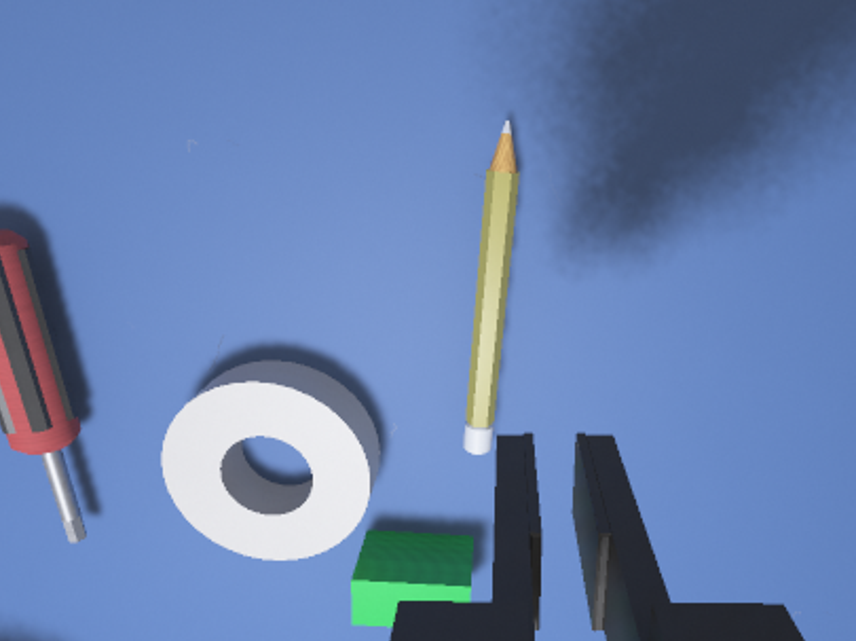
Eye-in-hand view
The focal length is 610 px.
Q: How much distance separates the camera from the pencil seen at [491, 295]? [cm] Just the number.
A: 19.7
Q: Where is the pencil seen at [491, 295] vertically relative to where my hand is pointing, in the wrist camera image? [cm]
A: up: 1.7
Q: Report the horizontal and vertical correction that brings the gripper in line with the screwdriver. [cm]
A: left: 16.5, then up: 0.0
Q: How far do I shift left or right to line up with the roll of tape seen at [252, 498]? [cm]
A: left: 10.2
